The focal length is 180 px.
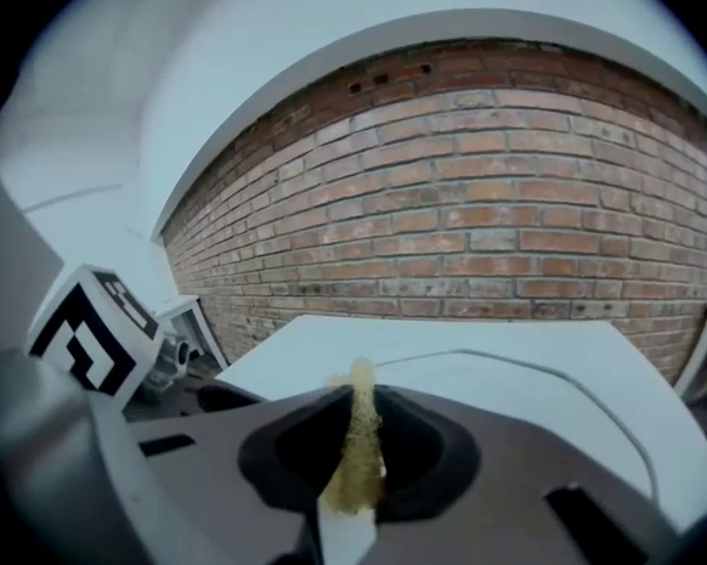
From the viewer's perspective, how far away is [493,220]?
34.5 centimetres

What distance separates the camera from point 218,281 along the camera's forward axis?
971 mm

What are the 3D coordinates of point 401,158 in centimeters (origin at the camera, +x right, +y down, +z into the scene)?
(11.2, -30.4, 39.4)

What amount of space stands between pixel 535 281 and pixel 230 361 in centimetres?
196.8

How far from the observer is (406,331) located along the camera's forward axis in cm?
36.9

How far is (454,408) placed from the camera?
6.5 centimetres

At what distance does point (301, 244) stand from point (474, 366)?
57.6 centimetres

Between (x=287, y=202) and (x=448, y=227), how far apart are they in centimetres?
50.2

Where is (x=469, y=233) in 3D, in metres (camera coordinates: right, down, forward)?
(0.271, -0.118, 0.379)

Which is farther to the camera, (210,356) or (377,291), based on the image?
(210,356)

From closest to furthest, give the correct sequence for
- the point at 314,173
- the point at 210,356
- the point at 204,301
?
the point at 314,173 → the point at 204,301 → the point at 210,356

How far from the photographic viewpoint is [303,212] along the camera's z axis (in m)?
0.565

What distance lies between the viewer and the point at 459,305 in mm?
437

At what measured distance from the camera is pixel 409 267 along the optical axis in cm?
47.0

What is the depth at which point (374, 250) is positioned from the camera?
49.9 centimetres

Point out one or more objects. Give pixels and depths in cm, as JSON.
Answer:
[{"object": "sponge", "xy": [361, 417], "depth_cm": 9.5}]

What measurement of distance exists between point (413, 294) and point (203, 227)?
1164 millimetres

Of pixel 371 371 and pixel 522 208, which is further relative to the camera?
pixel 522 208
